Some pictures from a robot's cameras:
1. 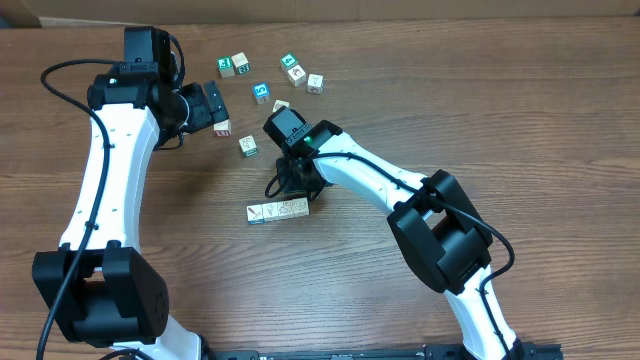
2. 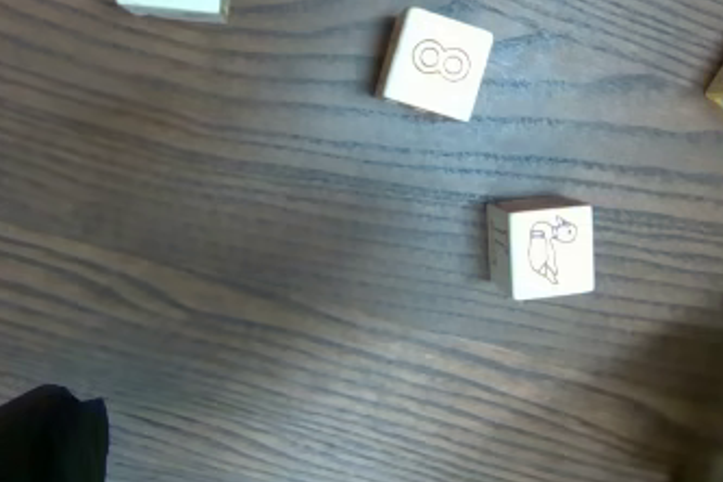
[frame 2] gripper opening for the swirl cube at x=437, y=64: 0.032 m
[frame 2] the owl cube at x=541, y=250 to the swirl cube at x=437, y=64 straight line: 0.072 m
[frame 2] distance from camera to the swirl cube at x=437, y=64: 0.226 m
